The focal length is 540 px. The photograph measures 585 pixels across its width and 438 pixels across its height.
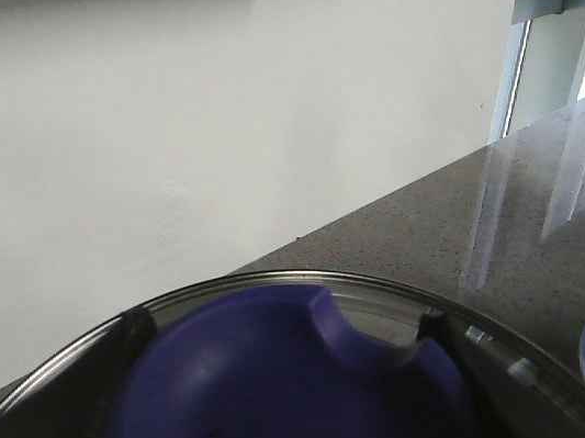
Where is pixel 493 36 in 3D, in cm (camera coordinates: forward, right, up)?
(62.0, 23.1, 21.0)

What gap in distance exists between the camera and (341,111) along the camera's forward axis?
503 mm

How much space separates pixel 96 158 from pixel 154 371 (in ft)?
0.959

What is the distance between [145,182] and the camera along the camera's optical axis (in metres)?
0.393

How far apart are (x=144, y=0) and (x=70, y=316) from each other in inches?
9.15

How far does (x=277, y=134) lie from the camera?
460 millimetres

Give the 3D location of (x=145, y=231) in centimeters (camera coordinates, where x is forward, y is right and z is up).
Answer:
(41.4, -11.2, -0.9)

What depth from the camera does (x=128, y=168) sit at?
37.8 cm

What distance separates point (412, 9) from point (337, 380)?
477 mm

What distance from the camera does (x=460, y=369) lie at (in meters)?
0.091

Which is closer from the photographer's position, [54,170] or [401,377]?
[401,377]

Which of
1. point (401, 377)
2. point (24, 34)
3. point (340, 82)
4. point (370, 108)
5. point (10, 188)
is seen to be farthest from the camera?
point (370, 108)

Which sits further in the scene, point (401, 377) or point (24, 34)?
point (24, 34)

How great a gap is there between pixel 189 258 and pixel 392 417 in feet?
1.251

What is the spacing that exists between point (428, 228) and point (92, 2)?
1.305 feet

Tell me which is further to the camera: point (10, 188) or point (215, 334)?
point (10, 188)

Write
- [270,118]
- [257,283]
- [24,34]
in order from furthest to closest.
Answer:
[270,118]
[24,34]
[257,283]

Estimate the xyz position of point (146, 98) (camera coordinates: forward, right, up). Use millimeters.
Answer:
(361, -98, 81)

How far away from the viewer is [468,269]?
522mm

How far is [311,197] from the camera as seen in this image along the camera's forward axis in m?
0.533

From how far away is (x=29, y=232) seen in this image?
35.1 cm

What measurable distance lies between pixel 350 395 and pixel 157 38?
30.7 centimetres

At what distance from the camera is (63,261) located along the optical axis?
37.9 cm
